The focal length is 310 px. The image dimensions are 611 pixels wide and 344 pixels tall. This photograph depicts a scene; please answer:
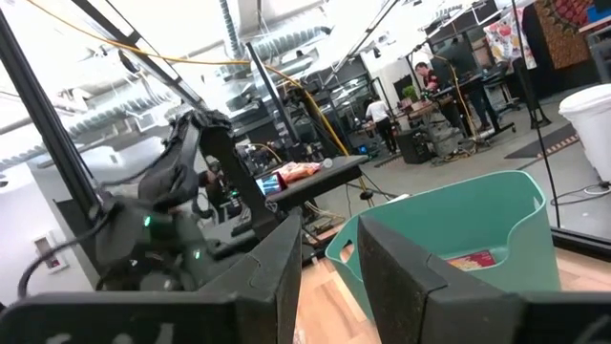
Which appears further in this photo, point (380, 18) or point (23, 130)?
point (380, 18)

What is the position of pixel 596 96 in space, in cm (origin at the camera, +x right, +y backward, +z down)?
(187.2, -195.4, -49.2)

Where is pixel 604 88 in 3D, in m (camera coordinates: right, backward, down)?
(1.996, -2.026, -0.566)

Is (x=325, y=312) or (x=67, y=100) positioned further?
(x=67, y=100)

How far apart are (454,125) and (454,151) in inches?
14.77

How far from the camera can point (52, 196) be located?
3.18 metres

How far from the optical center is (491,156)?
3.66 m

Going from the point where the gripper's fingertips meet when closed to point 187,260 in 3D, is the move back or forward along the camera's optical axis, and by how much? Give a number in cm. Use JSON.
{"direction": "forward", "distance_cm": 27.6}

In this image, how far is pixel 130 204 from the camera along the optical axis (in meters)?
0.35

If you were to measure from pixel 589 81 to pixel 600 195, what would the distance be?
3.13 meters

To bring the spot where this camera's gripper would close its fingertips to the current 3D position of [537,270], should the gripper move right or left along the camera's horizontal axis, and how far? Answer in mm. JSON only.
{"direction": "right", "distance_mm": 232}

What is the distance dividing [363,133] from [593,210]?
11.965 feet

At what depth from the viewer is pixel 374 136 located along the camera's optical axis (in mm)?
5432

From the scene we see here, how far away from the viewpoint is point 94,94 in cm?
368.7

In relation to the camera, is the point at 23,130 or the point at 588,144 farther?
the point at 23,130

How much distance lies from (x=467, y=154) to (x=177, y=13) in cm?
397.6

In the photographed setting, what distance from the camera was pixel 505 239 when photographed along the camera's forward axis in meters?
0.45

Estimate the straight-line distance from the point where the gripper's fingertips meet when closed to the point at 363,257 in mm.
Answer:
17

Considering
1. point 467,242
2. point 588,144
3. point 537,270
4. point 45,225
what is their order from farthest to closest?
1. point 45,225
2. point 588,144
3. point 467,242
4. point 537,270

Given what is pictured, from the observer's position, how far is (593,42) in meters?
3.71

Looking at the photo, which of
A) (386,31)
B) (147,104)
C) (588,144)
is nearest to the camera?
(588,144)

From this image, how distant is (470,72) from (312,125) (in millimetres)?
3349

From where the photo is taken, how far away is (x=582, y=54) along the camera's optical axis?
13.430 feet

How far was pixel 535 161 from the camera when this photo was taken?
9.820 feet

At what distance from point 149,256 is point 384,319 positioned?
1.123 ft

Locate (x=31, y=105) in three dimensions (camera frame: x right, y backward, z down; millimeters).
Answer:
(-553, -625, -140)

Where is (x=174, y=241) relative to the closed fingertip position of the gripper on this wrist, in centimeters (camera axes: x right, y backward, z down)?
(-17.1, -27.6, 6.5)
